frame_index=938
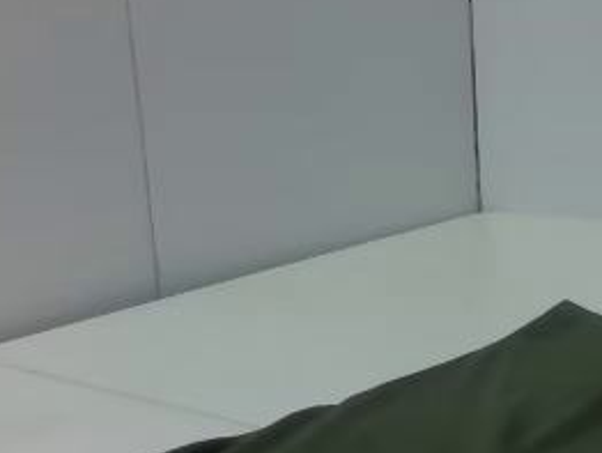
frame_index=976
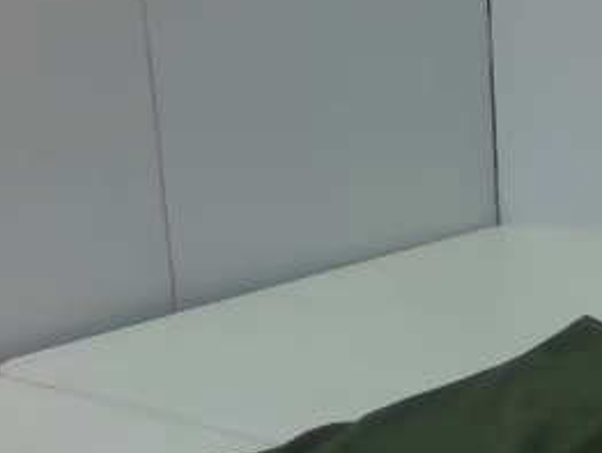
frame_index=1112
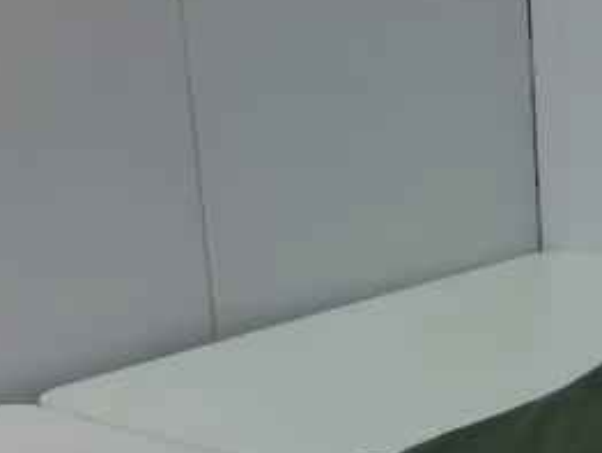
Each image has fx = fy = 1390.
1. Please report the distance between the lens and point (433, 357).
~1009 mm
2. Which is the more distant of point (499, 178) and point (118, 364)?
point (499, 178)
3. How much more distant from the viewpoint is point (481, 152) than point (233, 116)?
~185 mm
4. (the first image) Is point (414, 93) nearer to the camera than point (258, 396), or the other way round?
point (258, 396)
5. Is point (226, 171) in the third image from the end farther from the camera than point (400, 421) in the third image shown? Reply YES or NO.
YES
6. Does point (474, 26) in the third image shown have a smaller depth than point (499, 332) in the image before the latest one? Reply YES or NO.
NO
